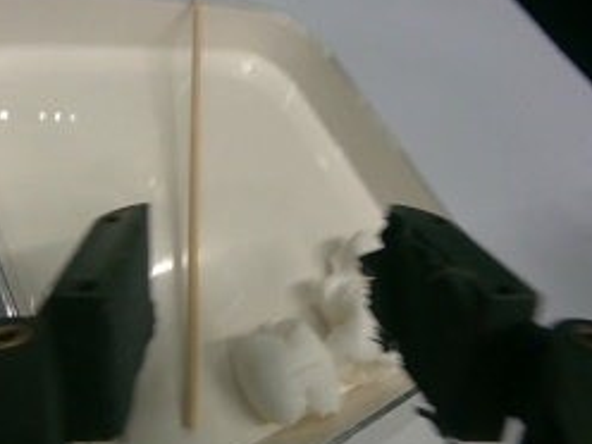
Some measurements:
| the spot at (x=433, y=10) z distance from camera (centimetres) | 36.8 |
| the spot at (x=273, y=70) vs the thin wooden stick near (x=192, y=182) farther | spot at (x=273, y=70) |
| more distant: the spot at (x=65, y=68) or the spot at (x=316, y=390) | spot at (x=65, y=68) |
